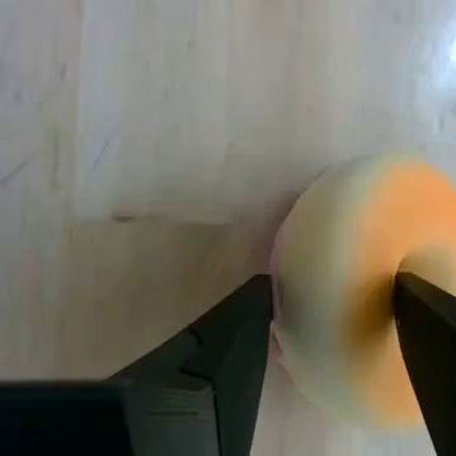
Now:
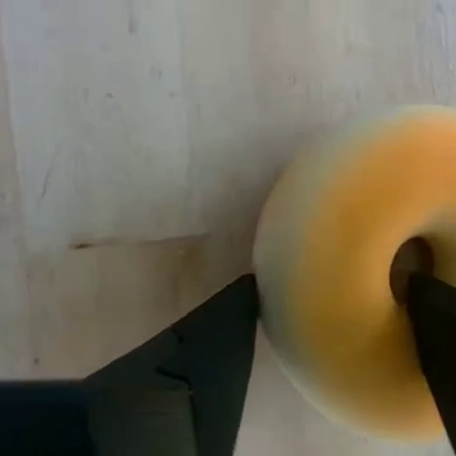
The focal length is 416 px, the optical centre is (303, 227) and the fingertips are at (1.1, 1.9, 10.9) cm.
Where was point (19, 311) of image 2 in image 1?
[55, 272]
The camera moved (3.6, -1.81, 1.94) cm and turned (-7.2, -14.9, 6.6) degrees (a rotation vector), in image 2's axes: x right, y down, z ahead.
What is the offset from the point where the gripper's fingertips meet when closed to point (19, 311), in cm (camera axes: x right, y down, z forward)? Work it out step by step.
Same point in image 1: (55, 272)
Lens distortion: small
Without the rotation = (55, 272) rotated by (7.2, 14.9, -6.6) degrees = (189, 237)
Shift in x = 189 − 19 = 170 px
Pixels from centre = 189 − 303 = -114 px
Depth = (focal length × move right − pixels from centre × move ahead) ÷ shift = (416 × 3.6 − (-114) × 1.94) ÷ 170 = (1497.6 − (-221.16)) ÷ 170 = 1718.76 ÷ 170 = 10.1 cm
Right of the camera = (x − centre x) × depth ÷ focal length = (19 − 303) × 10.1 ÷ 416 = -6.9 cm
Down from the camera = (y − centre y) × depth ÷ focal length = (311 − 227) × 10.1 ÷ 416 = 2.0 cm
From the fingertips = (right, down, depth) − fingertips = (-6.9, 2.0, 10.1) − (1.1, 1.9, 10.9) = (-8.0, 0.1, -0.8) cm
Would the fingertips close on that exact spot? no
